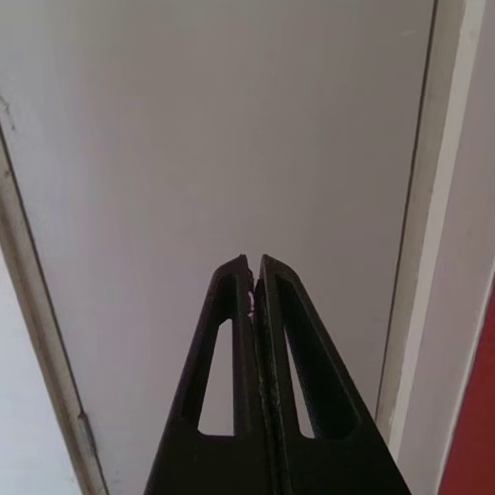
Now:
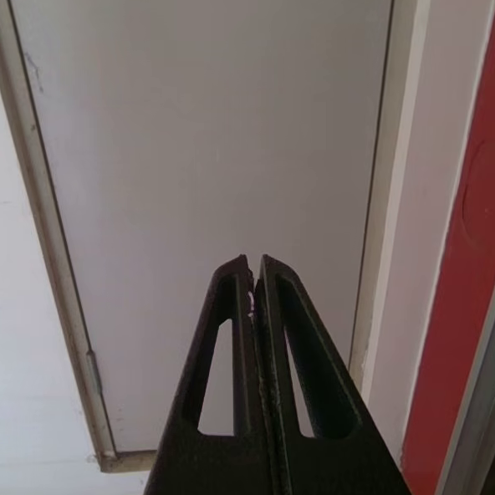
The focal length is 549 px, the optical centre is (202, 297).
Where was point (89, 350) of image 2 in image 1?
[80, 413]
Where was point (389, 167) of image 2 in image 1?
[424, 206]
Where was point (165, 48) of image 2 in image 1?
[159, 75]
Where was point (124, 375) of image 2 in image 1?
[120, 437]
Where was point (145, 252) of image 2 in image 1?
[141, 306]
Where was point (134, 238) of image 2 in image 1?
[128, 291]
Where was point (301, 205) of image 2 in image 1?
[321, 250]
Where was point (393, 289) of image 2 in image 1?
[428, 342]
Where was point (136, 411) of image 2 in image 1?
[136, 474]
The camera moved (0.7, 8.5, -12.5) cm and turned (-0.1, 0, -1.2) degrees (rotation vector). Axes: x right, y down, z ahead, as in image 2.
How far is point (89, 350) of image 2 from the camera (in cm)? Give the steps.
Match in image 1: (80, 413)
Lens distortion: small
Corrected for the turn = (80, 413) rotated by (0.1, 0, 1.2) degrees = (78, 409)
Shift in y = 409 − 350 = 59 px
Pixels from centre = 409 − 297 = 112 px
Depth = (focal length × move down − pixels from centre × move ahead) ÷ shift = (549 × 8.5 − 112 × (-12.5)) ÷ 59 = (4666.5 − (-1400)) ÷ 59 = 6066.5 ÷ 59 = 102.8 cm
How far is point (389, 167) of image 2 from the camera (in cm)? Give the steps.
Match in image 1: (424, 206)
Lens distortion: small
Corrected for the turn = (424, 206) rotated by (0.1, 0, 1.2) degrees = (426, 210)
Shift in y = 210 − 167 = 43 px
Pixels from centre = 210 − 297 = -87 px
Depth = (focal length × move down − pixels from centre × move ahead) ÷ shift = (549 × 8.5 − (-87) × (-12.5)) ÷ 43 = (4666.5 − 1087.5) ÷ 43 = 3579 ÷ 43 = 83.2 cm
